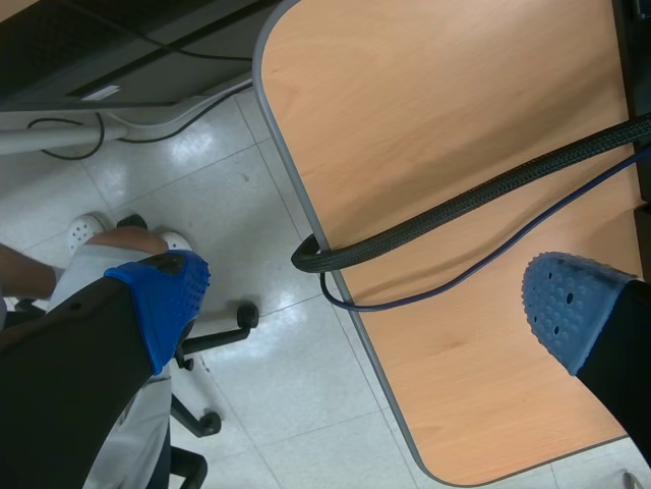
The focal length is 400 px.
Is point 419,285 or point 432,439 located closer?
point 419,285

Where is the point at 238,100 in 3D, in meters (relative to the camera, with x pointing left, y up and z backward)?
(0.232, 0.391, -1.020)

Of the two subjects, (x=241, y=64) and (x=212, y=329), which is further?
(x=212, y=329)

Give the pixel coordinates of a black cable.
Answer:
(458,204)

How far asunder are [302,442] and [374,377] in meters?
0.375

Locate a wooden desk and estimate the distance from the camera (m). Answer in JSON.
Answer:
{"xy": [448, 92], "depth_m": 0.283}

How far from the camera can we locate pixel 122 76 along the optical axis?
563mm

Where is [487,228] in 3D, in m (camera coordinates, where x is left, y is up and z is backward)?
(-0.126, 0.019, -0.317)

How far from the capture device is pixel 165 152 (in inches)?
42.30

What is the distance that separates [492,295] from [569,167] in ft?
0.379

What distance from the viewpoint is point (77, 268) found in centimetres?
57.8

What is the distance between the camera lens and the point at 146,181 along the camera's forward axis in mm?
1105

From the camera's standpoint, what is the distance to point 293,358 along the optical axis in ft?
4.179

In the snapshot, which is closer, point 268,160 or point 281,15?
point 281,15

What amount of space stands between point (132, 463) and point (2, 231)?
3.011ft

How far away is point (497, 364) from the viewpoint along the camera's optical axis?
0.360m

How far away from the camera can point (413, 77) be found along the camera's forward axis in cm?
28.1

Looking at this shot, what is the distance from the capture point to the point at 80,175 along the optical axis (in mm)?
1107

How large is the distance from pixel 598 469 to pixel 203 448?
139.0 cm
